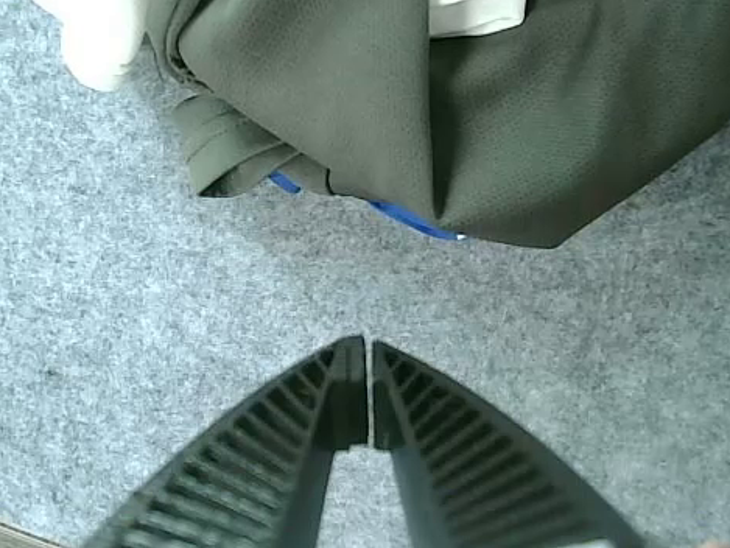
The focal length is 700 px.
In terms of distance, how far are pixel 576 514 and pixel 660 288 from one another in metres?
0.171

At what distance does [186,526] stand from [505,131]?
0.126 meters

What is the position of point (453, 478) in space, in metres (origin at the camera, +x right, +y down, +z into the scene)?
(0.012, 0.027, 0.095)

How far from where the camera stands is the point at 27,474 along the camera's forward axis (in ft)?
1.073

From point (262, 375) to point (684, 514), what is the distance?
16.4 cm

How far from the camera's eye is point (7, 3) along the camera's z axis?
0.294m

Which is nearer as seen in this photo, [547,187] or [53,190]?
[547,187]

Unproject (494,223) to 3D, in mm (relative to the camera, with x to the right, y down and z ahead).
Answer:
(33, -13, 175)

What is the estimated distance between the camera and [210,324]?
0.952 ft

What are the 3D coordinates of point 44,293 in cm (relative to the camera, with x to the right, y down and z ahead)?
(-13.7, 0.8, 31.1)

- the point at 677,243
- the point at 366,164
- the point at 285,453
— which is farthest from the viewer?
the point at 677,243

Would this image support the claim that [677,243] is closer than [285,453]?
No

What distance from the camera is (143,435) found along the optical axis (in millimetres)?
307

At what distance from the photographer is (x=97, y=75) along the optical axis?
233 mm

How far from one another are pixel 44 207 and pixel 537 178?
22.1cm

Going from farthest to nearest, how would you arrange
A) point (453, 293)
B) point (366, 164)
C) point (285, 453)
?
point (453, 293)
point (366, 164)
point (285, 453)

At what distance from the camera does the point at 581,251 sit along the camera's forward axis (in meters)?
0.242

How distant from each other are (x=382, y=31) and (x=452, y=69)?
0.083 feet

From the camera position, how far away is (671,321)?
23.7 centimetres

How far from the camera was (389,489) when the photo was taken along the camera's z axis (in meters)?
0.279

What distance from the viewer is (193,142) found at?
0.768 feet

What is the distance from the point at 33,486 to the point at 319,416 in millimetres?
268

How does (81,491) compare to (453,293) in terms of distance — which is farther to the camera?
(81,491)
